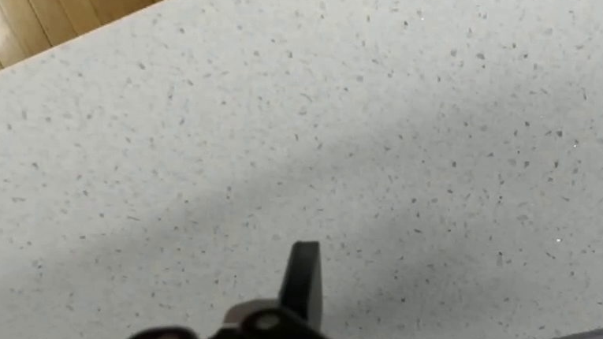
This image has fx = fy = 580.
Input: What's the depth of the spot at pixel 601,24 in this frame? Use centimeters. Just the number.
Output: 24.3
Input: How far is the spot at pixel 480,281 from me, looking through this camera? Use centimeters. Just the number.
Output: 28.2
Input: how far apart the spot at pixel 22,121 and the spot at pixel 589,299
Use centimeters. Just the number.
Output: 29.8
Input: What's the straight distance from the spot at pixel 601,24 over to the spot at pixel 414,305? Use centimeters. Just the number.
Output: 16.1
Input: So how far away from us is the spot at pixel 282,35 in this picture? Use centimeters. Just the number.
Output: 27.1
Input: What's the camera depth reading for the spot at pixel 22,121? Use centimeters. Just the number.
Output: 30.5
Input: distance camera the spot at pixel 589,299
Use centimeters. Just the number.
Output: 27.4
Input: distance camera the spot at pixel 494,337
Use centimeters. Just the number.
Output: 28.8
